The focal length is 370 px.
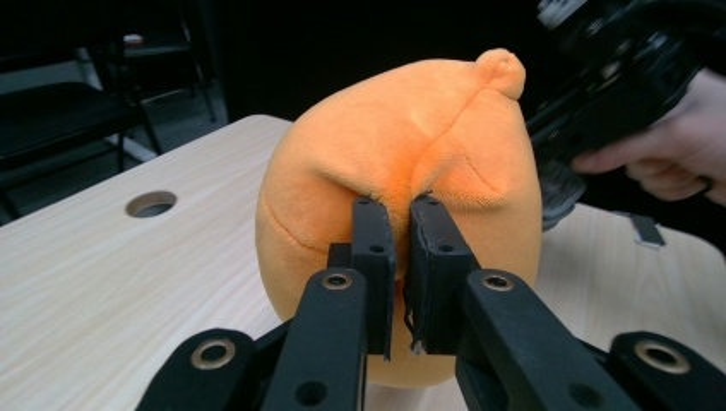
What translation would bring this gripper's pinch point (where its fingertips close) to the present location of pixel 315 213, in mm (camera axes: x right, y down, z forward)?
(-25, -5, 5)

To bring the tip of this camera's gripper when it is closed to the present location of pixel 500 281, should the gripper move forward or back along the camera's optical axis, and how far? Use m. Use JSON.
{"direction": "back", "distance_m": 0.040}

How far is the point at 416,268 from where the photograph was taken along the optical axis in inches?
3.50

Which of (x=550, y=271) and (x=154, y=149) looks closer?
(x=550, y=271)

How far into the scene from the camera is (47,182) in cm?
145.4

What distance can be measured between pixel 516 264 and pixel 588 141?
0.13 metres

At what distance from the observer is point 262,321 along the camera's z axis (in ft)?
0.90

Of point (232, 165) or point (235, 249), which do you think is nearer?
point (235, 249)

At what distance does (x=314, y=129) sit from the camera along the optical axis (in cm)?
12.6

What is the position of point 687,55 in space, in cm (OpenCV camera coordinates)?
(17.2, -7.9, 19.6)

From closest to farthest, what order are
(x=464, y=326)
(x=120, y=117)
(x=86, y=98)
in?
(x=464, y=326), (x=120, y=117), (x=86, y=98)

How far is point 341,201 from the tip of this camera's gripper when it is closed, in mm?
19

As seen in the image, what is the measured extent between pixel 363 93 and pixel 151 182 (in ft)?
1.23

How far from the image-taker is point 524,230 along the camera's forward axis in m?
0.14

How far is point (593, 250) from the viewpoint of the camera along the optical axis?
1.144 feet

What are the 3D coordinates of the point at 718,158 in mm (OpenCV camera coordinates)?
(205, -27, 213)

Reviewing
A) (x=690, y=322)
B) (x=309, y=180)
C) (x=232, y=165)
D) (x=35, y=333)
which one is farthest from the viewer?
(x=232, y=165)

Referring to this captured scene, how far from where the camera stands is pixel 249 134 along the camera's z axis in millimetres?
534

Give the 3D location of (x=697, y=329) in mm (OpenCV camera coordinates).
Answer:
(253, 94, 279)

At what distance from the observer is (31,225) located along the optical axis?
1.173 ft

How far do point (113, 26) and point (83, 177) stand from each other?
28.57 inches

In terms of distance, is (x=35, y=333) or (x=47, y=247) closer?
(x=35, y=333)

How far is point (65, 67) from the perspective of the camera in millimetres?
1580

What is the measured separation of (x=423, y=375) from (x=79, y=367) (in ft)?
0.76

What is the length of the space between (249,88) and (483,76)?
137.3 cm

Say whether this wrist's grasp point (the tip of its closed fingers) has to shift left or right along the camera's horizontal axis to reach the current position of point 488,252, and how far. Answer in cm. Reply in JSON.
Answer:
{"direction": "right", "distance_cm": 3.5}

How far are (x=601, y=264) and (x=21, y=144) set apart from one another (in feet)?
4.16
